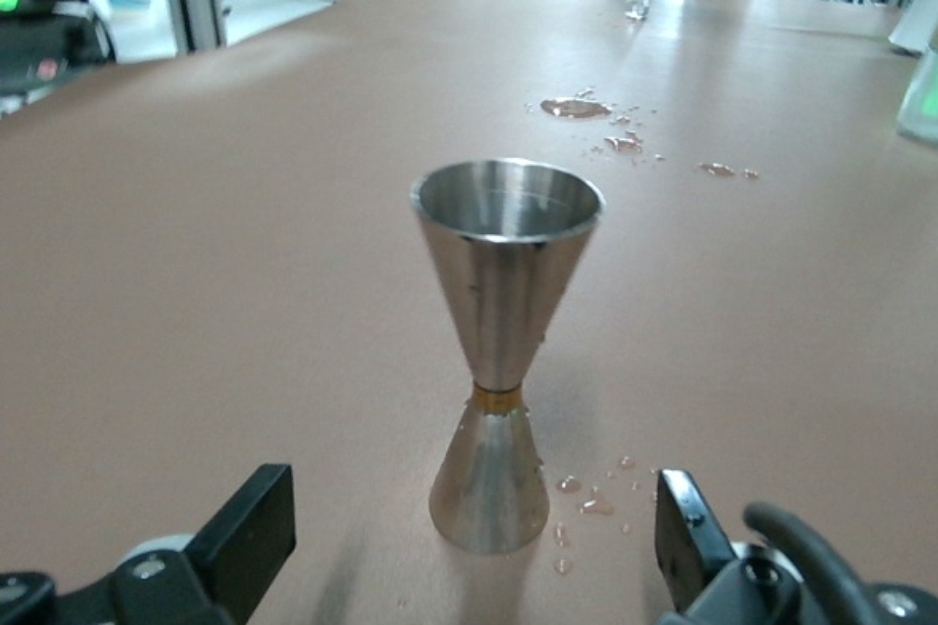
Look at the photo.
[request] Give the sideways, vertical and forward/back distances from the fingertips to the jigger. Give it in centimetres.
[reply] Using the gripper's own axes, the move from the fingertips to the jigger is 0.7 cm right, 4.4 cm up and 0.2 cm back.
